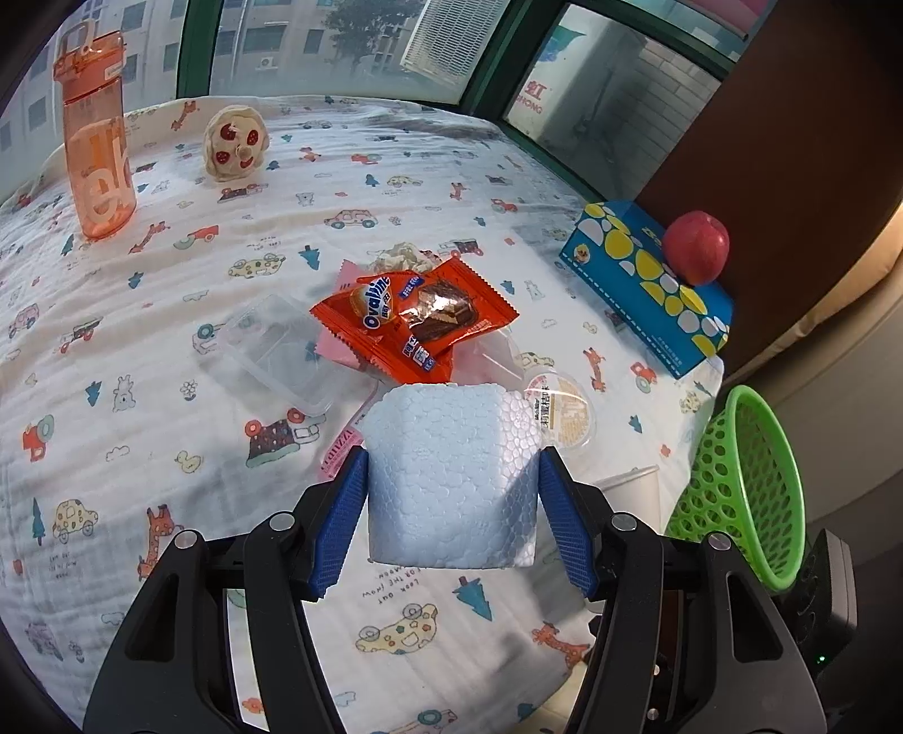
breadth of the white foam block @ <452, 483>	57 millimetres
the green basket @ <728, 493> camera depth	246 millimetres
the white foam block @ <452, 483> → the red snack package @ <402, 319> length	99 millimetres
